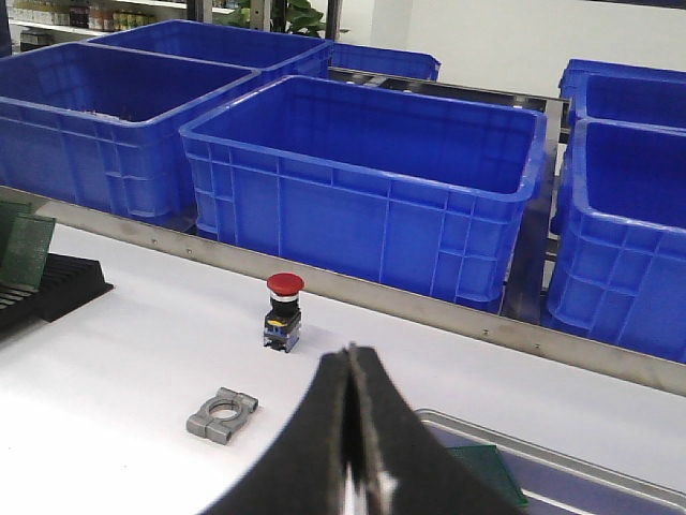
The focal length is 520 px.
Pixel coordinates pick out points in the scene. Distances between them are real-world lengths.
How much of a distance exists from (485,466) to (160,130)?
0.538 metres

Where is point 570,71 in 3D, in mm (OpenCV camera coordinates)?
(611, -478, 1447)

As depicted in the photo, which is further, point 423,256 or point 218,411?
point 423,256

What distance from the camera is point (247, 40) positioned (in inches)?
44.59

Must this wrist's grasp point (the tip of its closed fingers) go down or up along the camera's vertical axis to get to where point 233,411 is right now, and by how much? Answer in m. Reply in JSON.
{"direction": "down", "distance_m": 0.111}

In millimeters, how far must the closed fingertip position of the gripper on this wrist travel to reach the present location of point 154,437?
366

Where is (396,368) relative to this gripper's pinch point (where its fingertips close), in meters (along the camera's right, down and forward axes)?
(0.049, 0.092, 0.416)

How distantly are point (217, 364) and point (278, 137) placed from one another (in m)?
0.435

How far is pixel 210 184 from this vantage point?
655 mm

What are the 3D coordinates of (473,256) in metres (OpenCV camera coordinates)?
(0.135, 0.011, 0.562)

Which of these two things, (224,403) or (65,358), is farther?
(65,358)

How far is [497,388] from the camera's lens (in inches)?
20.47

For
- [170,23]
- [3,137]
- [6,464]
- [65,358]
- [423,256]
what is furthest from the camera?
[170,23]

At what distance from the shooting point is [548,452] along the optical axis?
0.436 meters

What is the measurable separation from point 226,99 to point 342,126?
18.6 centimetres

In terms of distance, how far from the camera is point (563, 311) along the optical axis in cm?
55.9

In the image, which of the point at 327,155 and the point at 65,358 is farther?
the point at 327,155

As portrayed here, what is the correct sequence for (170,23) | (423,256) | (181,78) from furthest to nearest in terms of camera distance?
(170,23) > (181,78) > (423,256)

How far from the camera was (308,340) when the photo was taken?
1.848 ft

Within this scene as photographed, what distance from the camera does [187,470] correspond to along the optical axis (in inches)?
15.70

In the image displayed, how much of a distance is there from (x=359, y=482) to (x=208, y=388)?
1.385 feet

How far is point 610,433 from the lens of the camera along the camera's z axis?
1.566ft

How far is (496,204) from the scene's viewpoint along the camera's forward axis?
524 millimetres

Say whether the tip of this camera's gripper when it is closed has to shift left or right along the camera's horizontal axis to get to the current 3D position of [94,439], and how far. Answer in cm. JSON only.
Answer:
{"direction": "left", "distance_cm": 20.0}

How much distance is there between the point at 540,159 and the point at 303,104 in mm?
407

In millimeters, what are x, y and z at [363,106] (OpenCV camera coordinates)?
(26, -218, 822)

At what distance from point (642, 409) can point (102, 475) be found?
0.480m
